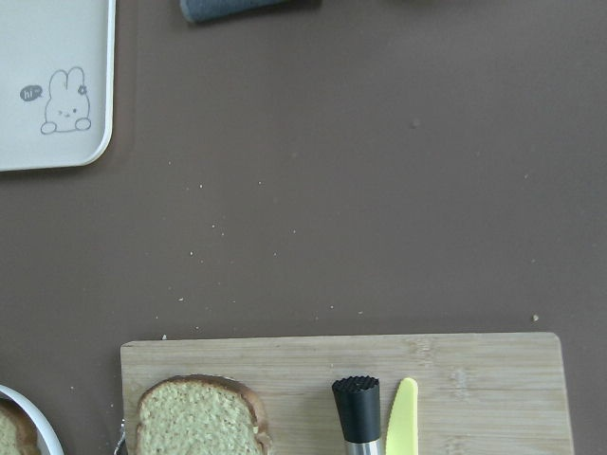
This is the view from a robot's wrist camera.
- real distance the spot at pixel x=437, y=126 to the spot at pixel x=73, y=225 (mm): 332
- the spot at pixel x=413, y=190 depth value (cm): 32.3
